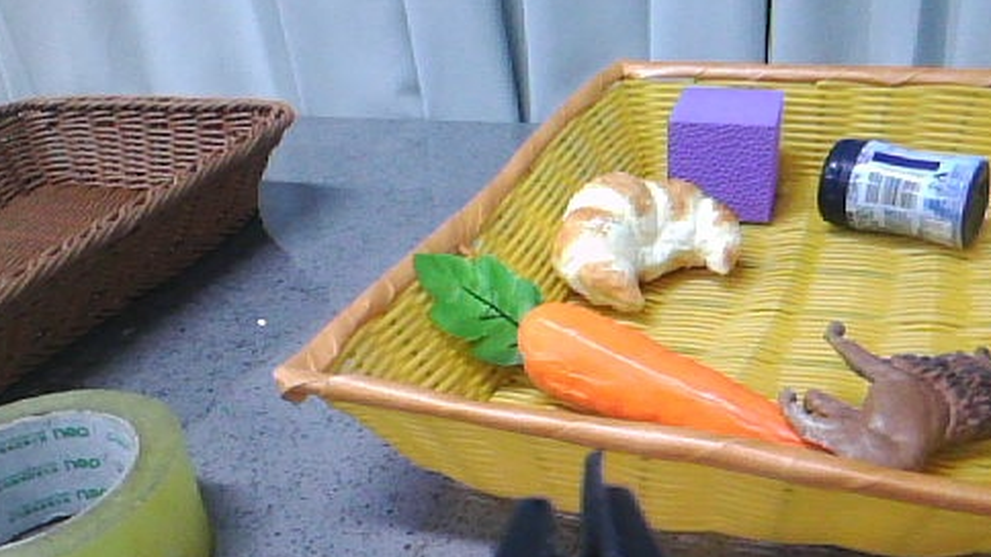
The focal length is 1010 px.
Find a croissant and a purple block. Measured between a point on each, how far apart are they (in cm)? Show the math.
Croissant: pixel (633, 228), depth: about 51.2 cm
Purple block: pixel (723, 130), depth: about 55.5 cm
Difference in the image plane: about 7.8 cm
Depth difference = 55.5 - 51.2 = 4.3 cm
Distance = sqrt(difference in the image plane^2 + depth difference^2) = sqrt(7.8^2 + 4.3^2) = 8.9 cm
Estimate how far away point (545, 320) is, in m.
0.427
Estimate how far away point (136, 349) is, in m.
0.529
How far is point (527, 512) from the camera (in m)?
0.108
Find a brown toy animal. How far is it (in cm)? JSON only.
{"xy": [946, 400], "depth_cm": 37.2}
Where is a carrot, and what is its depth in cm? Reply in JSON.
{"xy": [592, 361], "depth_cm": 40.9}
